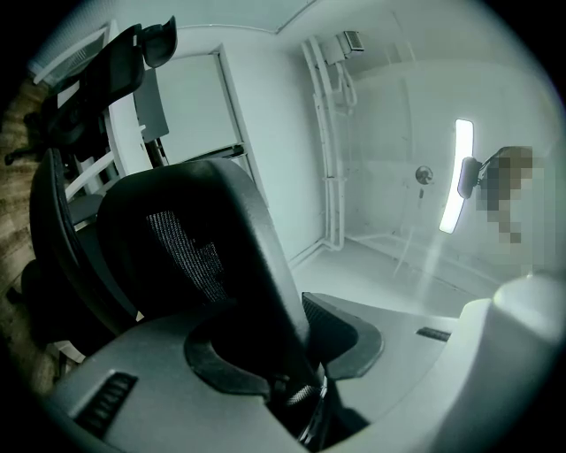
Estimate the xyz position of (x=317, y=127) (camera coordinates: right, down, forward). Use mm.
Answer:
(554, -1564, 1756)

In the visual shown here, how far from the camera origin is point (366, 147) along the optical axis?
174.5cm

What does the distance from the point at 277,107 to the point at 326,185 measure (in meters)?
1.288

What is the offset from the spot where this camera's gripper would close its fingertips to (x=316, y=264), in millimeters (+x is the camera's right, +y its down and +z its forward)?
(629, 620, 2315)

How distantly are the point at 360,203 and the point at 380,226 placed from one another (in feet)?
1.912

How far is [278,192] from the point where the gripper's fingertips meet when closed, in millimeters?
1683

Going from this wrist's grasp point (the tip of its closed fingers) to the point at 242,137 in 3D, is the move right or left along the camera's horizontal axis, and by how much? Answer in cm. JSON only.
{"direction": "left", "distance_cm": 46.4}

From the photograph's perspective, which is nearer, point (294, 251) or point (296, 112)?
point (296, 112)

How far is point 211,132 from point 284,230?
1.547m

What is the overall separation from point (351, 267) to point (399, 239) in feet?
3.282

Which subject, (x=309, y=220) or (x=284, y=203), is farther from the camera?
(x=309, y=220)

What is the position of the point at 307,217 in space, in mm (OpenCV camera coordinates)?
(414, -184, 2178)

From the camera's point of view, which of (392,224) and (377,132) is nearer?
(377,132)

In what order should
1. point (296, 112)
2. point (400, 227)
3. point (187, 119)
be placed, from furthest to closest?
1. point (400, 227)
2. point (296, 112)
3. point (187, 119)

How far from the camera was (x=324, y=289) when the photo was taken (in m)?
1.985

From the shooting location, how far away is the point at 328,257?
8.269ft

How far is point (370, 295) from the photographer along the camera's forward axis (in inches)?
68.02

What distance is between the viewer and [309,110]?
1.576 m

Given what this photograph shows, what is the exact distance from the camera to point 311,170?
1.939m

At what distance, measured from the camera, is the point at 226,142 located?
128.0 centimetres

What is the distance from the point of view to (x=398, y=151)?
1420 mm

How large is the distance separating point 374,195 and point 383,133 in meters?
1.040

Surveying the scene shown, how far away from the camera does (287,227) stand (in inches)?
78.37

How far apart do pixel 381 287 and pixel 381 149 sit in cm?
218.1

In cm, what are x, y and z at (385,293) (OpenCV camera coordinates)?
(161.6, 102.2, 167.6)

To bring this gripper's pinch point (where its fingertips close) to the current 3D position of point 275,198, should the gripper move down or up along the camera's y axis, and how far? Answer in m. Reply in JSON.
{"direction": "up", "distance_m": 0.440}

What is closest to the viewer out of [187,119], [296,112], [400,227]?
[187,119]
